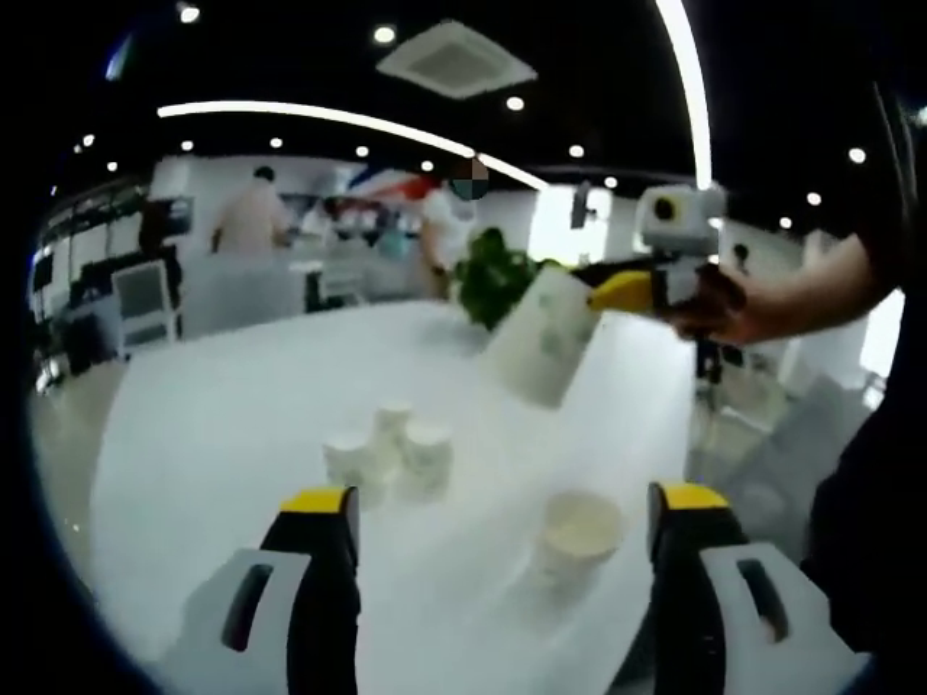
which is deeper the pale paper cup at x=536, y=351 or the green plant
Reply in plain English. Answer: Of the two, the pale paper cup at x=536, y=351 and the green plant, the farther is the green plant.
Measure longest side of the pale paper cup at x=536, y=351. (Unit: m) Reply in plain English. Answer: Along its longest axis, the pale paper cup at x=536, y=351 measures 0.084 meters.
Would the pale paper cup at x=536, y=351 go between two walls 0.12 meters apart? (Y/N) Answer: Y
